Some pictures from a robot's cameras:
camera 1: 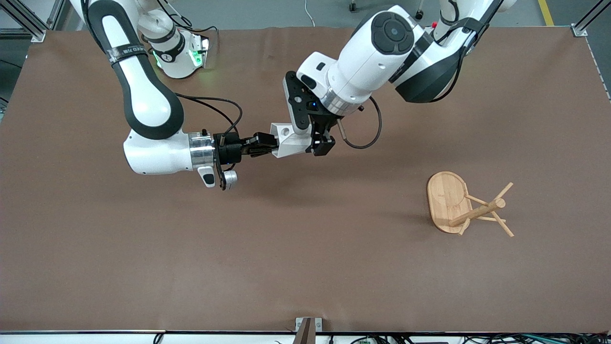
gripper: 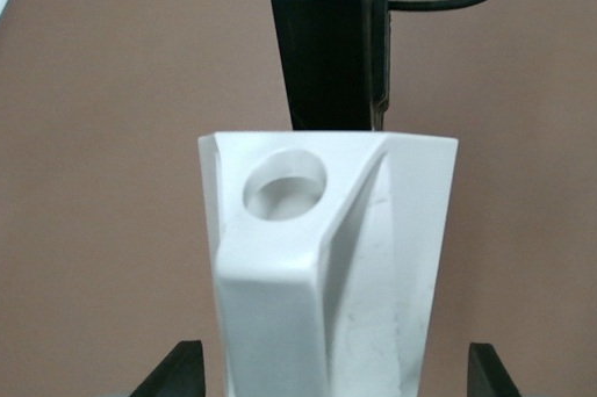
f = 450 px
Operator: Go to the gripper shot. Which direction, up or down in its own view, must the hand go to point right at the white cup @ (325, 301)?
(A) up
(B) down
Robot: (A) up
